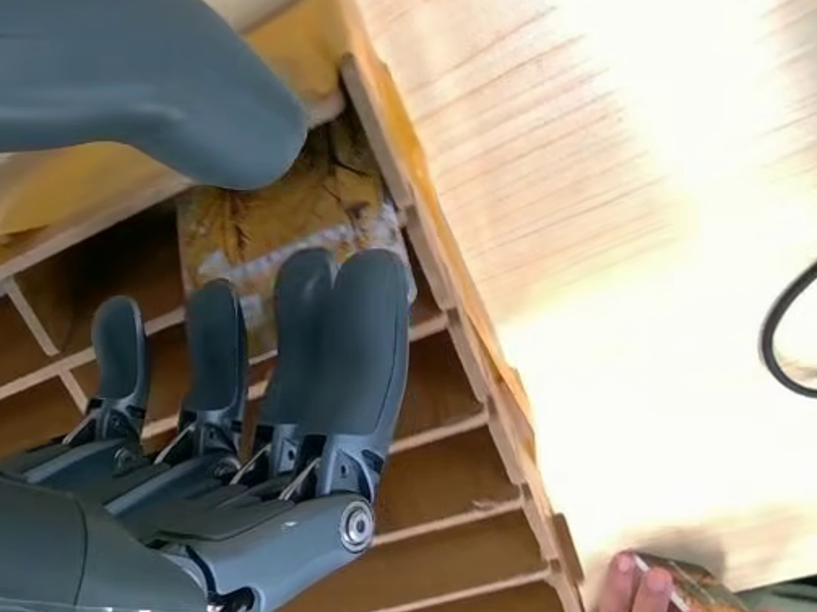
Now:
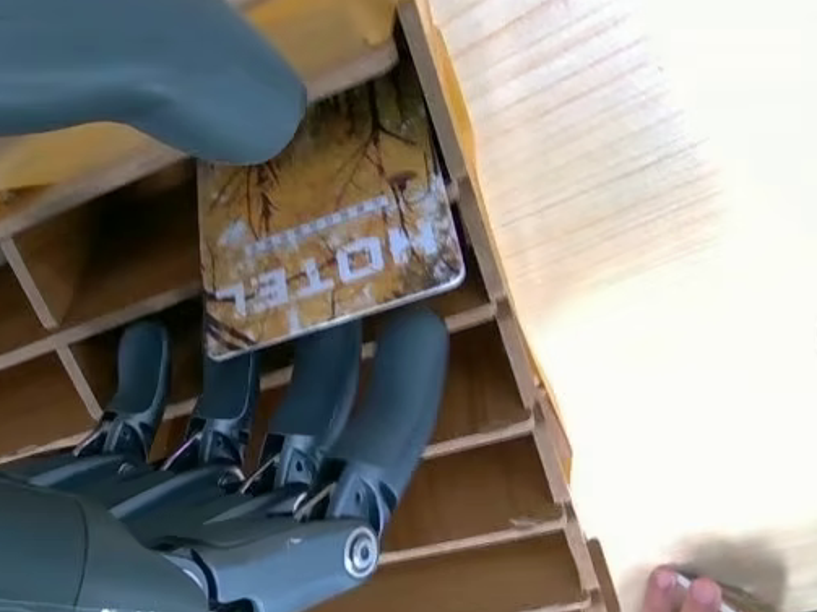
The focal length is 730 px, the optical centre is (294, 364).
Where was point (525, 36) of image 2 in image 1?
[502, 88]
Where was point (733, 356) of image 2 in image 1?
[683, 362]
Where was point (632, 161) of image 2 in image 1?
[595, 195]
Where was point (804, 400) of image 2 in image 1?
[746, 400]
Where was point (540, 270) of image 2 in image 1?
[513, 288]
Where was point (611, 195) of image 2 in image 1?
[577, 224]
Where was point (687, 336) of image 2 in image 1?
[643, 346]
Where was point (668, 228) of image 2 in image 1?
[626, 252]
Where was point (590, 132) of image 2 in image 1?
[558, 170]
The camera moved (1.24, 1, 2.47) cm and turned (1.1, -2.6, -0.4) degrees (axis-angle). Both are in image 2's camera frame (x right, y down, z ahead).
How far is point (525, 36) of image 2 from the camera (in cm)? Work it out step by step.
In image 1: (502, 88)
Lens distortion: small
Corrected for the turn = (502, 88) rotated by (-1.1, 2.6, 0.4) degrees = (539, 102)
Shift in y = 102 − 36 = 66 px
Pixels from centre = 102 − 364 = -262 px
Depth = (focal length × move down − pixels from centre × move ahead) / shift = (730 × 1 − (-262) × 2.47) / 66 = (730 − (-647.14)) / 66 = 1377.14 / 66 = 20.9 cm
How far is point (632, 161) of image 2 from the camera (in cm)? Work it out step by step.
In image 1: (595, 195)
Lens distortion: small
Corrected for the turn = (595, 195) rotated by (-1.1, 2.6, 0.4) degrees = (634, 209)
Shift in y = 209 − 161 = 48 px
Pixels from centre = 209 − 364 = -155 px
Depth = (focal length × move down − pixels from centre × move ahead) / shift = (730 × 1 − (-155) × 2.47) / 48 = (730 − (-382.85)) / 48 = 1112.85 / 48 = 23.2 cm
